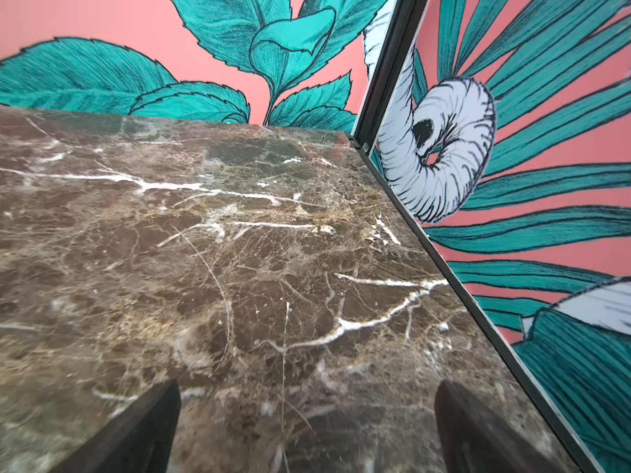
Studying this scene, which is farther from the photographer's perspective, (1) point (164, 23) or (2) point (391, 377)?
(1) point (164, 23)

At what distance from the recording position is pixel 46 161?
0.257 m

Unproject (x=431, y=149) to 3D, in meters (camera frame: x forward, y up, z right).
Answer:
(0.386, 0.115, 0.163)

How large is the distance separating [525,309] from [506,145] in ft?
0.530

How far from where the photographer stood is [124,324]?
172mm

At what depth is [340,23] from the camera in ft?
1.293

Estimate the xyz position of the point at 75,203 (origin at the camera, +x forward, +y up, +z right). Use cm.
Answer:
(23.0, 2.7, -21.6)

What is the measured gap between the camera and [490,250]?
0.311 metres

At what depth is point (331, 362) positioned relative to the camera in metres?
0.188

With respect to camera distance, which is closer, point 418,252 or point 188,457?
point 188,457

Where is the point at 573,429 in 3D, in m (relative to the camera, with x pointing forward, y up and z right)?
(0.244, -0.164, 0.234)

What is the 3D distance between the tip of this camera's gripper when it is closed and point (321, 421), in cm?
8.9

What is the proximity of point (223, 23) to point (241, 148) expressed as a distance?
156 millimetres

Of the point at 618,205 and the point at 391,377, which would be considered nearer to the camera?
the point at 391,377

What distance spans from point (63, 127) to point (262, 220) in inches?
10.29

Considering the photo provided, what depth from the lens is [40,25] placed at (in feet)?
0.994

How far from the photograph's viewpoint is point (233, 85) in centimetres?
40.3

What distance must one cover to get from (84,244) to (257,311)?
0.149 m

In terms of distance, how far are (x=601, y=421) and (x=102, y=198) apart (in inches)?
18.68

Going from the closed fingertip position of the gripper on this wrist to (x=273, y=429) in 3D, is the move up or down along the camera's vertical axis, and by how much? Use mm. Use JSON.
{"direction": "down", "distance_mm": 54}

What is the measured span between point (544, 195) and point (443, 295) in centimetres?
12.9

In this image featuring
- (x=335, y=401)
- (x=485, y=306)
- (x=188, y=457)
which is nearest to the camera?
(x=188, y=457)

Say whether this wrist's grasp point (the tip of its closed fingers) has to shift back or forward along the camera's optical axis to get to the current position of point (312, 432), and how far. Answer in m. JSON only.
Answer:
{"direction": "forward", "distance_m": 0.064}

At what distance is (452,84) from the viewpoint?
0.350 metres

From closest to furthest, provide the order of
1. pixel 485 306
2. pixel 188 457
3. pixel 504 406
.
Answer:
1. pixel 188 457
2. pixel 504 406
3. pixel 485 306

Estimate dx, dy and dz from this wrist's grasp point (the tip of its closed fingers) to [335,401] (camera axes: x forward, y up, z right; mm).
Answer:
(79, -48, 17)

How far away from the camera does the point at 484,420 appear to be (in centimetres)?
7.1
